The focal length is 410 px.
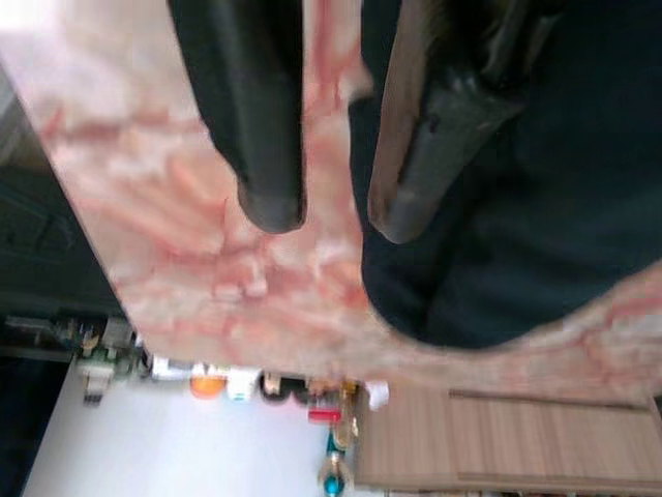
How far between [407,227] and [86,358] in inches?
46.47

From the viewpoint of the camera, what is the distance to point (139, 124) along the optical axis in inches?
8.16

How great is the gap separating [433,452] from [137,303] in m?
0.73

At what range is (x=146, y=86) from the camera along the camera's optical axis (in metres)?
0.19

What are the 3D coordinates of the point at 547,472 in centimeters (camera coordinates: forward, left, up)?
(86.2, -45.8, -46.2)

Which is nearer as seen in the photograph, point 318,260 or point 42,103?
point 42,103

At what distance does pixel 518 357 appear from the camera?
0.64 meters

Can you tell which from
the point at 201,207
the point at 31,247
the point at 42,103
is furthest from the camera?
the point at 31,247

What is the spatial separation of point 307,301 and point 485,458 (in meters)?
0.67

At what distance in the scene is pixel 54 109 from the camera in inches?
7.86

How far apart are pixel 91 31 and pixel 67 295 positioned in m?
0.89

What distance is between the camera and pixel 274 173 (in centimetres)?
7.2

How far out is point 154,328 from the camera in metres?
0.50

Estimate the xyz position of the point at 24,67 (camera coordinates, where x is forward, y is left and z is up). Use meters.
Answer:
(0.180, 0.134, 0.081)

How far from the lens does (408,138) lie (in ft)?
0.22

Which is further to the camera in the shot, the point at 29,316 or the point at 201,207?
the point at 29,316

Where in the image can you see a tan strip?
(398, 115)

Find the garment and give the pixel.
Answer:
(538, 207)

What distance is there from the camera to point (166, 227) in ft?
0.96
